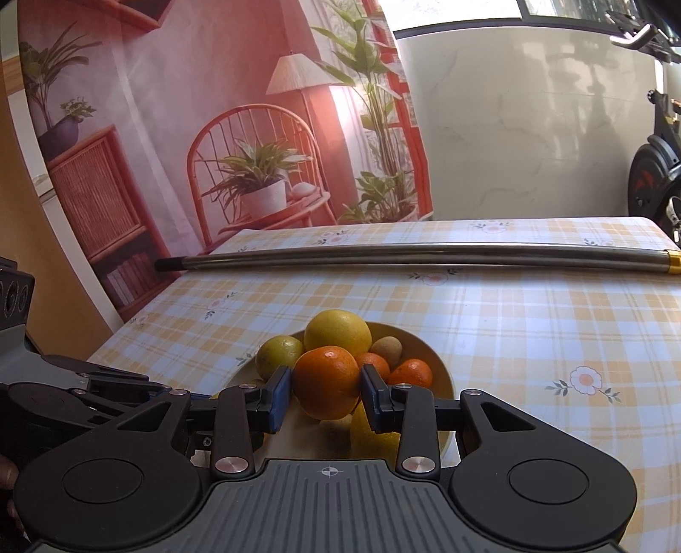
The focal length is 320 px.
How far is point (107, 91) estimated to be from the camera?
52.3 cm

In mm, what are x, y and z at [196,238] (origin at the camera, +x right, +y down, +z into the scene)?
(-357, -161, 811)

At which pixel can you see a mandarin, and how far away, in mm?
(327, 382), 131 mm

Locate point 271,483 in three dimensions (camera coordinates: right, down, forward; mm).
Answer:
(-11, 35, 53)

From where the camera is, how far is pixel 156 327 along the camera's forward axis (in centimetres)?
46.7

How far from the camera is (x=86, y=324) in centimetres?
99.3

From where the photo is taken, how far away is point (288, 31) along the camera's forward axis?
710 millimetres

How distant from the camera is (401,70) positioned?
975 mm

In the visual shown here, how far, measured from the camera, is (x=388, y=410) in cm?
9.4

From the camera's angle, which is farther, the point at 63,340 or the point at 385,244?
the point at 63,340

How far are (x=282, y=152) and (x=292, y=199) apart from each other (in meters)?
0.148

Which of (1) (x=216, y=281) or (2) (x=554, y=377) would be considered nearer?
(2) (x=554, y=377)

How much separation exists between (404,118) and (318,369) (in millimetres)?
1202

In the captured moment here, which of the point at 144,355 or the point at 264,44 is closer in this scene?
the point at 144,355

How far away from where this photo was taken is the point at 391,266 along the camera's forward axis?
16.65 inches

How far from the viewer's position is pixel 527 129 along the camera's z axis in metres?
1.012

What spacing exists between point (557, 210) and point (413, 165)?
0.730 meters

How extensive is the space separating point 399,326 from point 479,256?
5.50 inches
